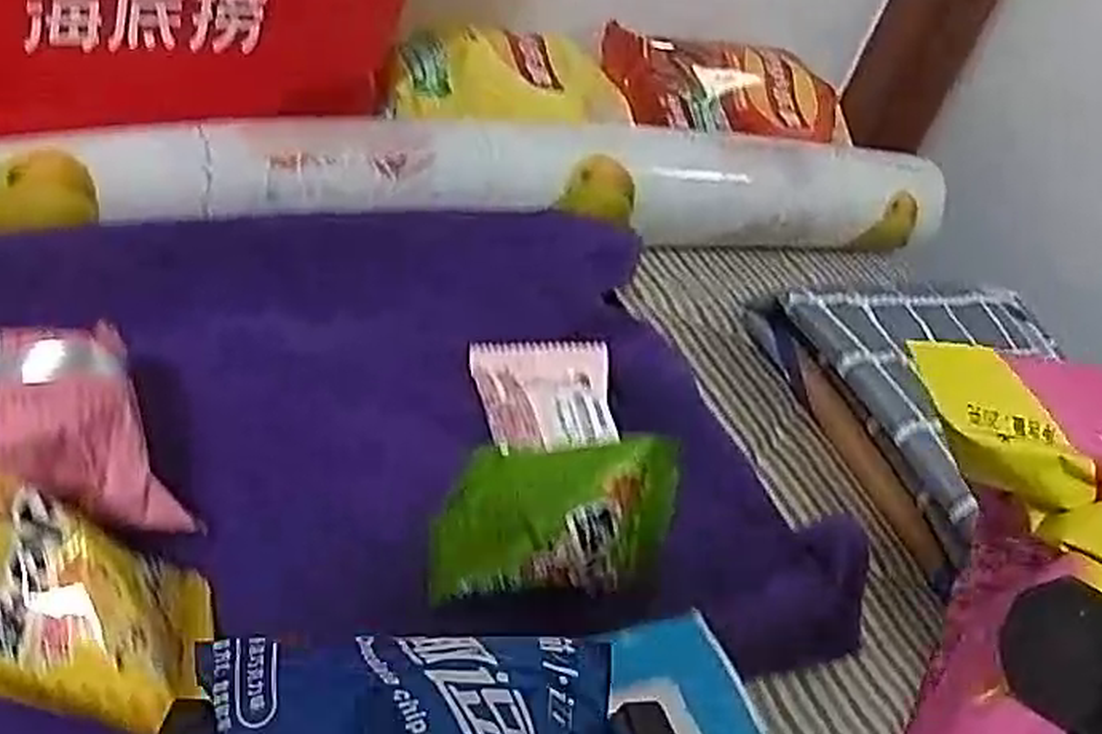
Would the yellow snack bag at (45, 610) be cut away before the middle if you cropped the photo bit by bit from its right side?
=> No
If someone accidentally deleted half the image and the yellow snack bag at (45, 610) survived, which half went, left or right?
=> Right
